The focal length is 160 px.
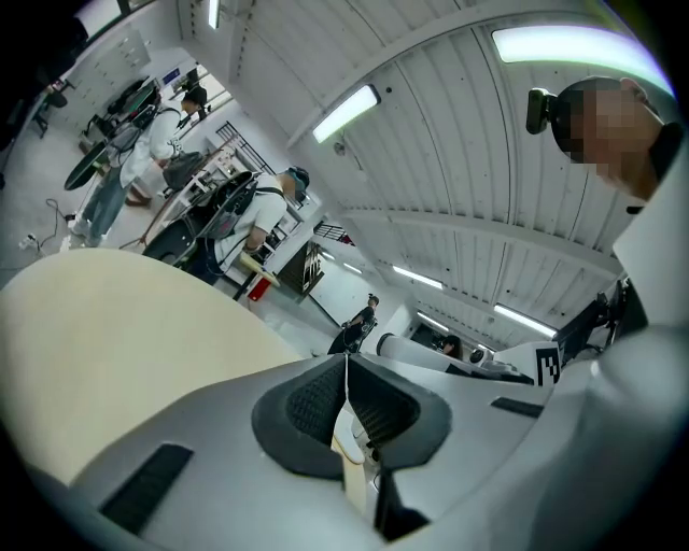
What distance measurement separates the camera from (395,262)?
4.53m

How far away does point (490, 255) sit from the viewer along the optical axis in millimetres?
1965

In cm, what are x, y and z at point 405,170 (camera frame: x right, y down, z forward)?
(78.3, -141.1, 191.2)

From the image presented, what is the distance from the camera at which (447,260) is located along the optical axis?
9.418 feet

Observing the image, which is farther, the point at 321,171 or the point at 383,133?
the point at 321,171

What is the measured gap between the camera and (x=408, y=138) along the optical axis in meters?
1.48

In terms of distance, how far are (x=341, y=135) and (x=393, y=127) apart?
0.77 m

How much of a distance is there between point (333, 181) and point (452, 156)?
252.7 cm

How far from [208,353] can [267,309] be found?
119.57 inches

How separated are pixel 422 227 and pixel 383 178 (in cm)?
107.3

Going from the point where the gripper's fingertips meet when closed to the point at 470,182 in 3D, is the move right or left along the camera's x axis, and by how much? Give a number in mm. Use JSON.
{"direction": "right", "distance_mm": 1371}

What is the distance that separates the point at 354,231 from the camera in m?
4.39

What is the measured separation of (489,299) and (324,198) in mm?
4274

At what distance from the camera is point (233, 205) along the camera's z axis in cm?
75.8

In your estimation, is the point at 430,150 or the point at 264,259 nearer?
the point at 430,150

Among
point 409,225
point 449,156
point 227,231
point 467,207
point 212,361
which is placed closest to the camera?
point 212,361

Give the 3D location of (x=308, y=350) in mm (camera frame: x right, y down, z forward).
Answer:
(-745, 1453, 2891)

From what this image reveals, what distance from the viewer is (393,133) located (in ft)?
5.04

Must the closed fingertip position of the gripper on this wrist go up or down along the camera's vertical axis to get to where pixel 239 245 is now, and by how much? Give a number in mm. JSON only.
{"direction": "up", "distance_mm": 243}

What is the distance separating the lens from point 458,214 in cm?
189.3

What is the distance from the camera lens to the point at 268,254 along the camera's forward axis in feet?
10.85

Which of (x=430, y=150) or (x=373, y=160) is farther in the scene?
(x=373, y=160)

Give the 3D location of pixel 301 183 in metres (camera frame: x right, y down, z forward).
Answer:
(-0.336, -0.675, 1.087)

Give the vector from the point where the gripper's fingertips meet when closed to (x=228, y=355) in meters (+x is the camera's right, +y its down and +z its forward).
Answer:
(-0.390, 0.209, 0.313)

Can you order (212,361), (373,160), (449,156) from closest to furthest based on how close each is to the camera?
(212,361)
(449,156)
(373,160)

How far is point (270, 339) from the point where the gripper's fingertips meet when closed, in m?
0.77

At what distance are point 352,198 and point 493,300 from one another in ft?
12.08
